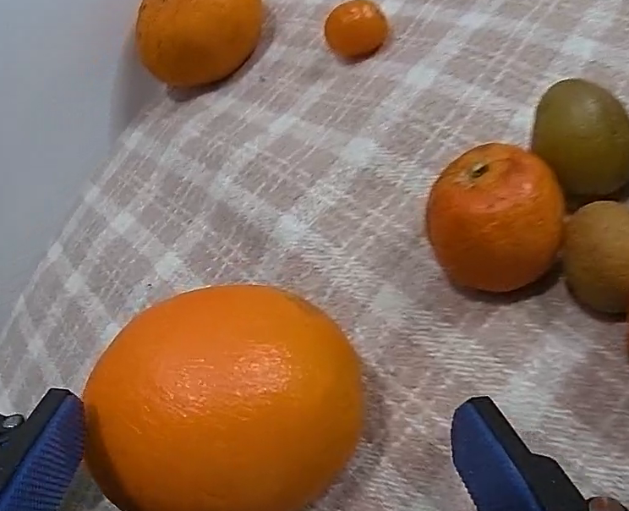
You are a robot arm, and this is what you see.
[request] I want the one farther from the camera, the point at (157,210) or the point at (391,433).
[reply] The farther one is the point at (157,210).
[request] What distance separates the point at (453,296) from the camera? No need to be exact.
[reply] 14 centimeters or so.
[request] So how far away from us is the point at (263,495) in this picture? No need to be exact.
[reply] It's about 10 centimeters away.
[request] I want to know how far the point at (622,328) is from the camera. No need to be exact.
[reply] Depth: 11 centimeters.
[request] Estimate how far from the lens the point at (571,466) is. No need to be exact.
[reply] It's roughly 11 centimeters from the lens.
